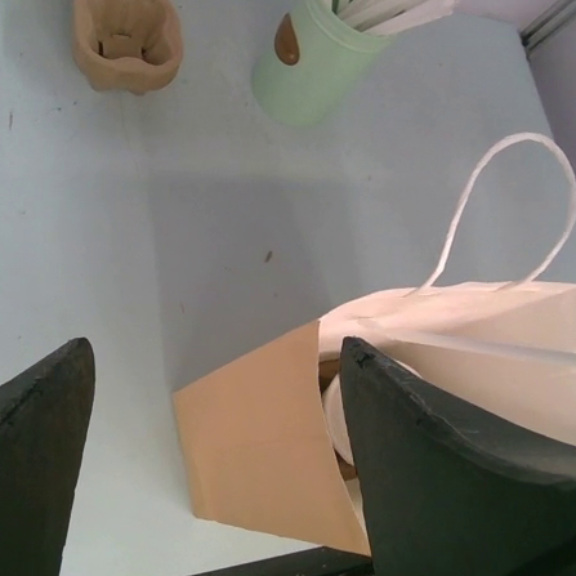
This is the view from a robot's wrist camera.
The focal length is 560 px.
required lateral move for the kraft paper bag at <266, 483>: right
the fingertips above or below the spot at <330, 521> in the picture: above
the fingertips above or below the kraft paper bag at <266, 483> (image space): above
